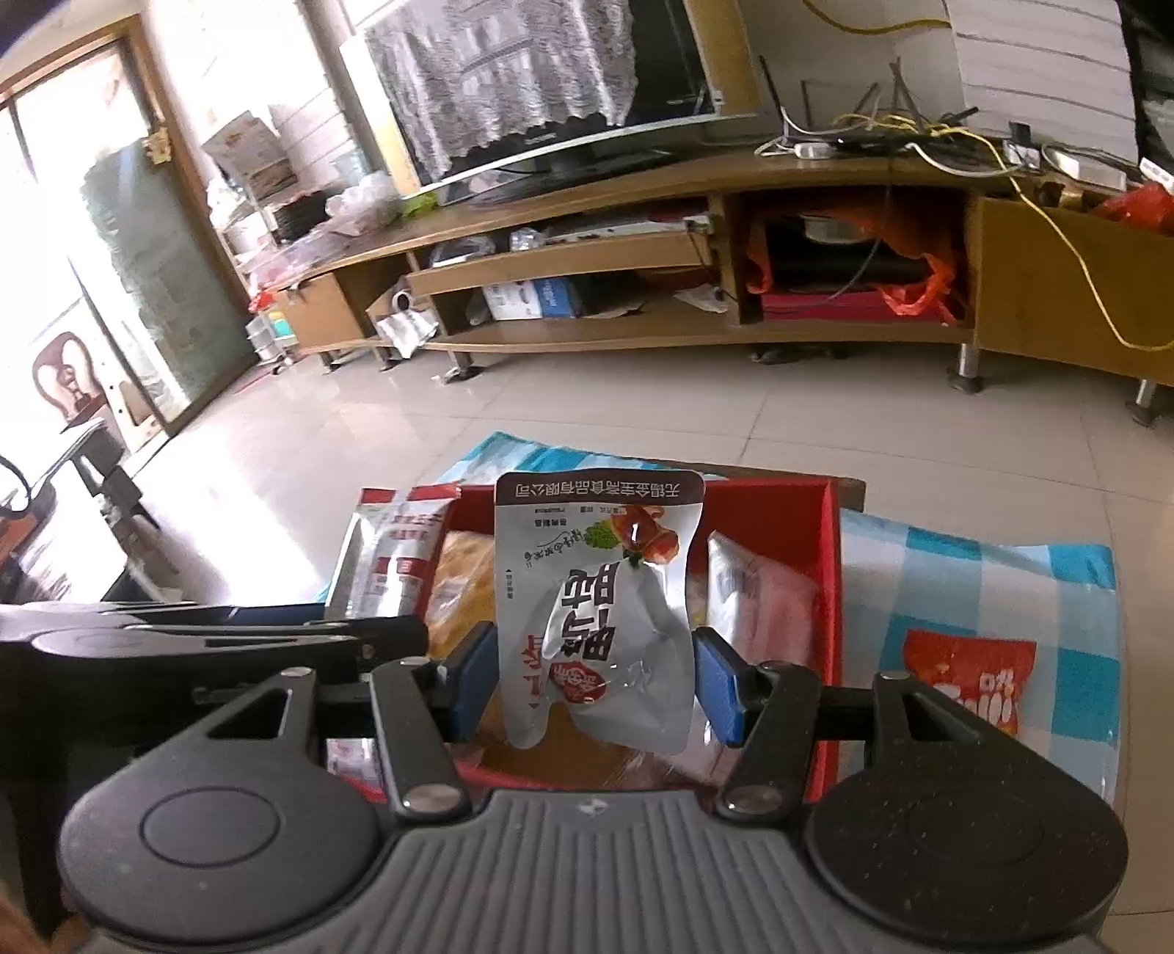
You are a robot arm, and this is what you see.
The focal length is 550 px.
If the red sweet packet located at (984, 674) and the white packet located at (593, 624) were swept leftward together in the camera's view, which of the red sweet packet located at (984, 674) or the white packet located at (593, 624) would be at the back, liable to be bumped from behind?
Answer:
the red sweet packet
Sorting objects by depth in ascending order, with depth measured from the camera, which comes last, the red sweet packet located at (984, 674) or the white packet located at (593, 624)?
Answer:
the red sweet packet
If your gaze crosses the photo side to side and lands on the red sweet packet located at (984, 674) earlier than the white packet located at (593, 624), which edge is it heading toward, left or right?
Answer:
left
